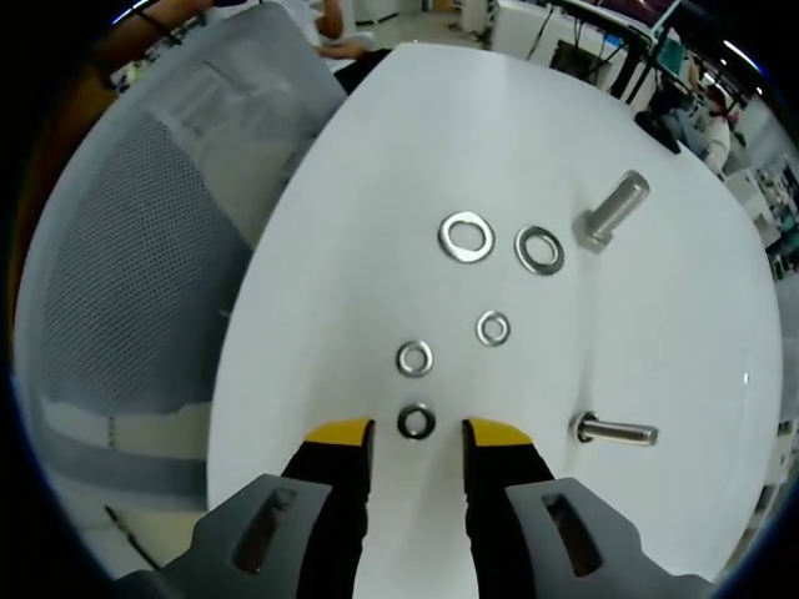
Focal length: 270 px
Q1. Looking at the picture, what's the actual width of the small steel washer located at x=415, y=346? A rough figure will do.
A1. 18 millimeters.

